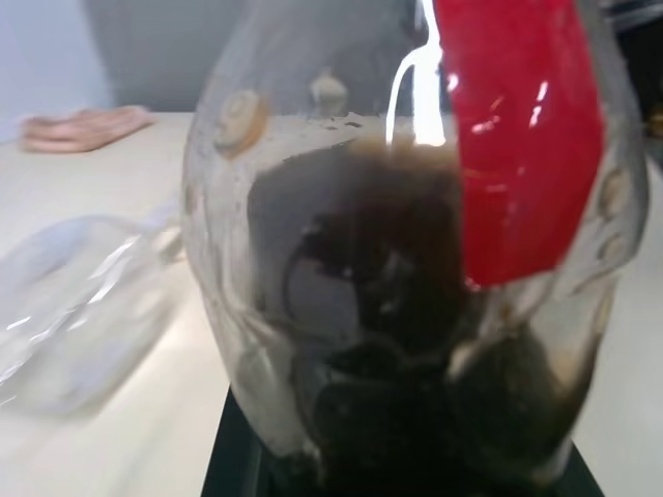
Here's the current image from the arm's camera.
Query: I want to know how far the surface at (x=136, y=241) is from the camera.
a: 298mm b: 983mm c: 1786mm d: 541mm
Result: a
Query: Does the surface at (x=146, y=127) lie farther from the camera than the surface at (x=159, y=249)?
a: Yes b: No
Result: a
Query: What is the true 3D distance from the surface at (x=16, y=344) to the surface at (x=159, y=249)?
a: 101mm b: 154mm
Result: a
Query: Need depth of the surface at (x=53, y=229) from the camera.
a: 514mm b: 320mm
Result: b
